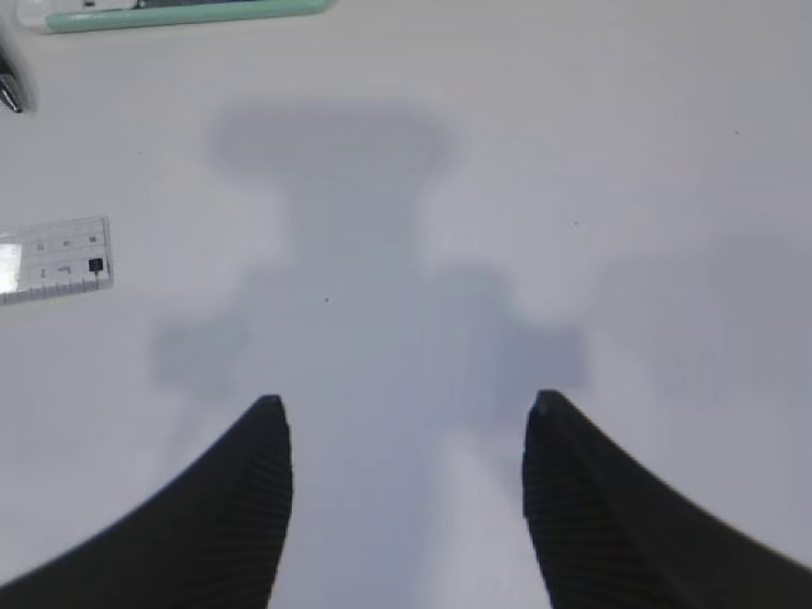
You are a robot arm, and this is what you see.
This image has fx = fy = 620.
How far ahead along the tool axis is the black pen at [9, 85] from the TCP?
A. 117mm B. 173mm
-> B
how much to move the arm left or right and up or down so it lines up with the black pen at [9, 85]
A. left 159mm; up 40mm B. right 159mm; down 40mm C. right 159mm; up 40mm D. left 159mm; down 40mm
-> A
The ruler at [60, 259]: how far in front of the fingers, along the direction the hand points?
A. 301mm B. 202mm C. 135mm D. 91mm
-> C
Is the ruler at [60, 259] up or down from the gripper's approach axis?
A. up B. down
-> B
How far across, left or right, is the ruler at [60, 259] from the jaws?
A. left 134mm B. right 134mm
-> A
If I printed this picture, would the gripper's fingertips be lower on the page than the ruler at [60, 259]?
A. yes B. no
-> A
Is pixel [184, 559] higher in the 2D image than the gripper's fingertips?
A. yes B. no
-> B
